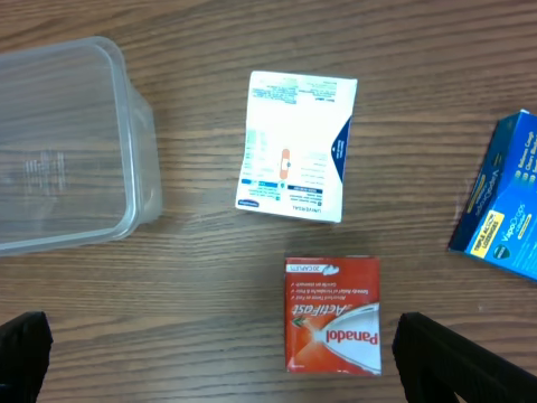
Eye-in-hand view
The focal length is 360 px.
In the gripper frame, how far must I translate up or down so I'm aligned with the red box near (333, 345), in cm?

down 14.1 cm

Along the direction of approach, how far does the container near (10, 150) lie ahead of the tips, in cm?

26.2 cm

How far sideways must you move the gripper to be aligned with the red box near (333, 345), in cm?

right 8.7 cm

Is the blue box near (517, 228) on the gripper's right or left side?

right

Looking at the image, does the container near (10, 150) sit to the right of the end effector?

nope

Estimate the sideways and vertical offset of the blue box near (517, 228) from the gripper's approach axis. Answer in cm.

right 21.4 cm, down 5.5 cm

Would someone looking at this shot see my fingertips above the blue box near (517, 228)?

nope

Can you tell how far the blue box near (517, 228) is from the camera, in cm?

25.7 cm

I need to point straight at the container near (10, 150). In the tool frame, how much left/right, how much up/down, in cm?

left 20.1 cm, down 3.0 cm

